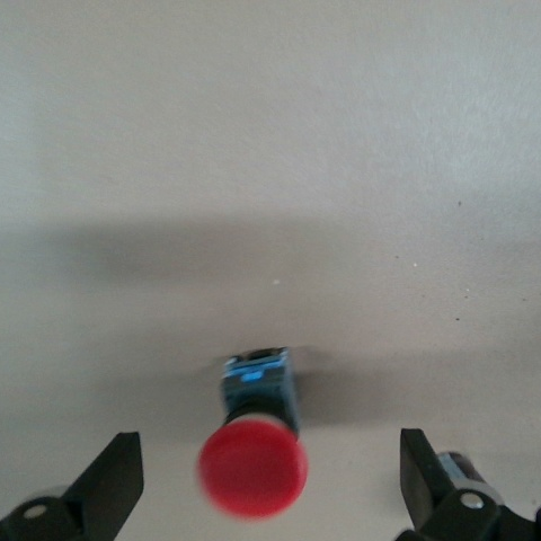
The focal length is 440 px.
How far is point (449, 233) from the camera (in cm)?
20.9
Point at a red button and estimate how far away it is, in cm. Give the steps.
Pixel: (254, 461)
Edge pixels: (198, 469), (307, 469)
Apparent size = 307 - 198 = 109 px
Real size: about 3.7 cm
Depth = focal length * real size / apparent size = 440 * 3.7 / 109 = 14.9 cm
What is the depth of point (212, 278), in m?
0.211
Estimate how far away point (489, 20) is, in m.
0.190
